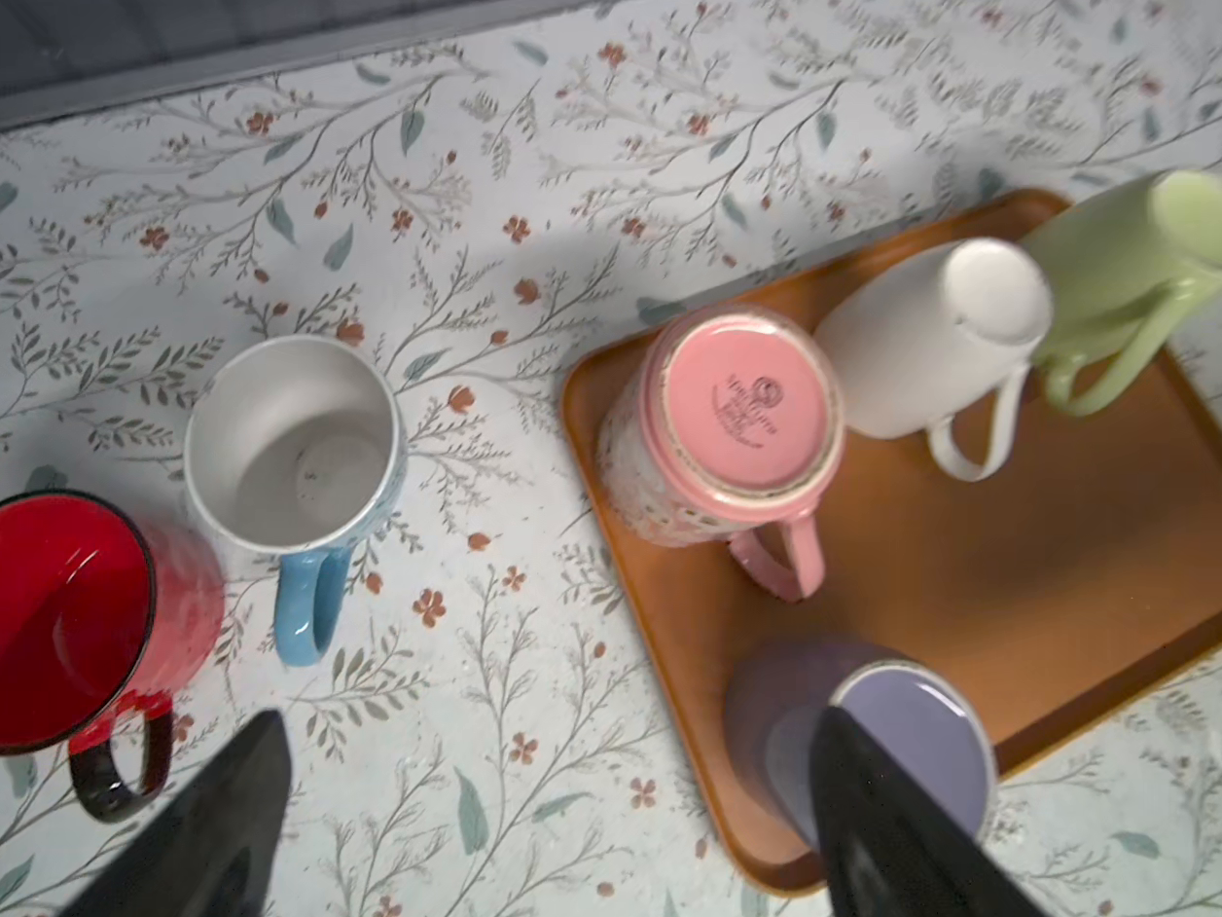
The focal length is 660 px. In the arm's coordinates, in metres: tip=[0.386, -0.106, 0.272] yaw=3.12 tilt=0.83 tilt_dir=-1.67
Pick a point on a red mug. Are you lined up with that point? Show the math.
Red mug: at (38, 617)
Spot straight below the gripper: (507, 664)
Error right in the image: about -0.217 m
Error up in the image: about 0.020 m
Image right, in the arm's axes = (cos(yaw), sin(yaw)) = (cos(3.12), sin(3.12)) = (-1.000, 0.022)
Image up, in the arm's axes = (-sin(yaw), cos(yaw)) = (-0.022, -1.000)
Move = error right * image right + error up * image up = -0.217 * (-1.000, 0.022) + 0.020 * (-0.022, -1.000) = (0.217, -0.025) m
Target = tip + move = (0.386, -0.106) + (0.217, -0.025) = (0.603, -0.131) m
Distance to move = sqrt(0.217^2 + (-0.025)^2) = 0.218 m
Lined up (within 0.02 m)? 0.218 >= 0.02, so no
